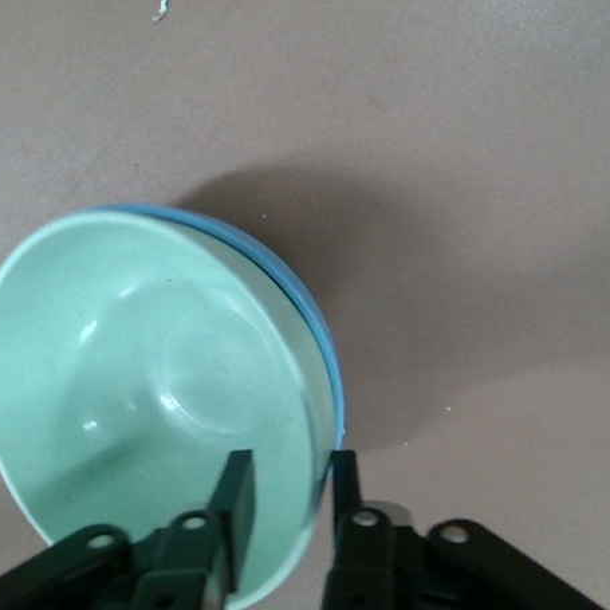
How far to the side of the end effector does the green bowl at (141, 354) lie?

left: 6.4cm

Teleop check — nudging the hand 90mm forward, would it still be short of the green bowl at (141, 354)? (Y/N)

N

